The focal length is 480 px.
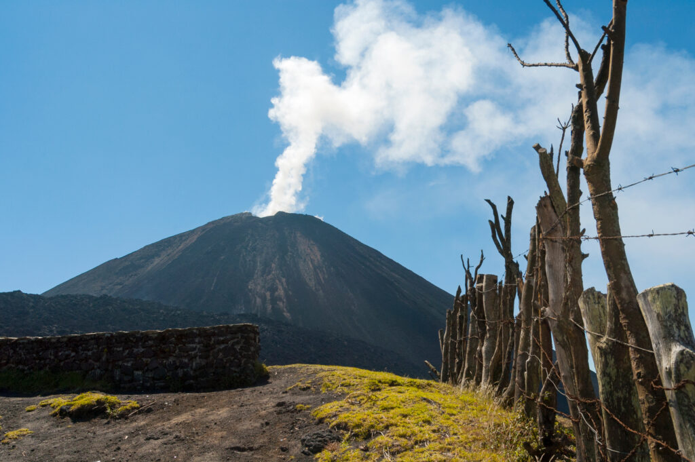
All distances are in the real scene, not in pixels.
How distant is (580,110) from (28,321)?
138 feet

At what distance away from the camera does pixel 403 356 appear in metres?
62.0

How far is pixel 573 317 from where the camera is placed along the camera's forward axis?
4.42 m

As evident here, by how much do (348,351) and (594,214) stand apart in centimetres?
4430

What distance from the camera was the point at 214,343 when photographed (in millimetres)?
12078

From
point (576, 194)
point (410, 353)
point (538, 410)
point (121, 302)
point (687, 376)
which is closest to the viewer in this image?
point (687, 376)

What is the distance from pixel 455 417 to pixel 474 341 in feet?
10.3

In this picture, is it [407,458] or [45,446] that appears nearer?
[407,458]

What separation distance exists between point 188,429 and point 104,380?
5.10 meters

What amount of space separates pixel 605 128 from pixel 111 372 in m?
12.3

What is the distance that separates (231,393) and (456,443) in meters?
6.27

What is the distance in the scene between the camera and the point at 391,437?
238 inches

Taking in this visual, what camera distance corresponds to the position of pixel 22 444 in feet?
25.9

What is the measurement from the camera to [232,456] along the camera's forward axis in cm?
667

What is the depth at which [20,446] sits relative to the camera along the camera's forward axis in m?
7.81

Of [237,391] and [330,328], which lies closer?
[237,391]

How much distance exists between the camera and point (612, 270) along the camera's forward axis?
11.5 ft

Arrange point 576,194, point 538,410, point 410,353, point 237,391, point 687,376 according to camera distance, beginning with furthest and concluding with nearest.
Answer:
point 410,353
point 237,391
point 538,410
point 576,194
point 687,376

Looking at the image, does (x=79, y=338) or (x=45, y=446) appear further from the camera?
(x=79, y=338)

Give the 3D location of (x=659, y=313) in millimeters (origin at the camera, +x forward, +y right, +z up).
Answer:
(2920, 1913, -508)

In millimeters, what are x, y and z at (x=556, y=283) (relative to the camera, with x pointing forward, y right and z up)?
(4477, 1963, -492)

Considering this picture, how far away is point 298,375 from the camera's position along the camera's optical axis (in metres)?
11.4

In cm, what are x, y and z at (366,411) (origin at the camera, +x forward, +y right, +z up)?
(725, 28, -275)
